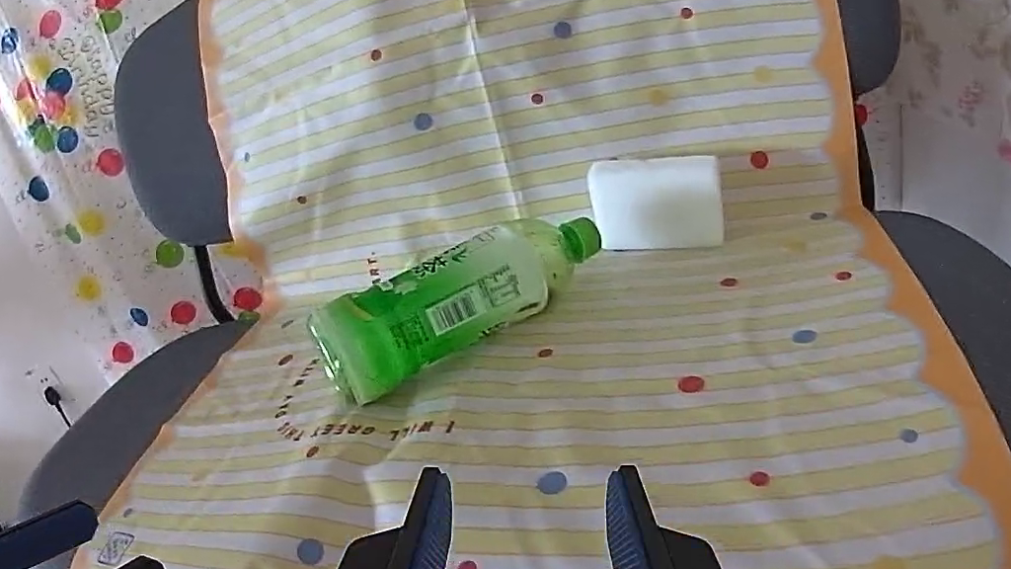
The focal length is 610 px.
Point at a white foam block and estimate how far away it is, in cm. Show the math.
Location: (646, 204)
Edges: (591, 207), (721, 200)
Size in pixels = sqrt((721 - 591)^2 + (207 - 200)^2) = 130 px
Actual size: about 10.2 cm
Distance from the camera = focal length * actual size / size in pixels = 610 * 10.2 / 130 = 47.9 cm
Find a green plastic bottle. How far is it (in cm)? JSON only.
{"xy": [377, 334], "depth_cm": 35.3}
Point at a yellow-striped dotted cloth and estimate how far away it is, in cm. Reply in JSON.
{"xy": [427, 71], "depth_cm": 46.8}
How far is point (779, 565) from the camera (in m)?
0.227
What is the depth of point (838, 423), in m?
0.276
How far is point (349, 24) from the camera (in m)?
0.459
